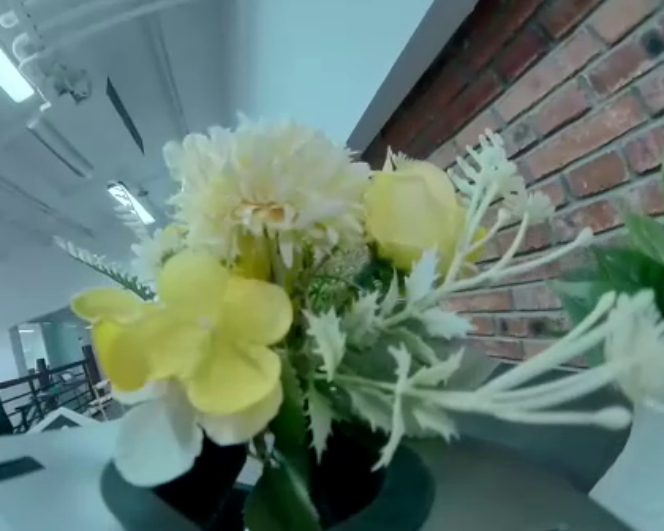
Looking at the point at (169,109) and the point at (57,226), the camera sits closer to the point at (169,109).
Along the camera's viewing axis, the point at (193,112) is 2.0 m out.
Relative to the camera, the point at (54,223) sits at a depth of 2.3 m.
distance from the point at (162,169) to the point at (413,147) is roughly 3.3 m
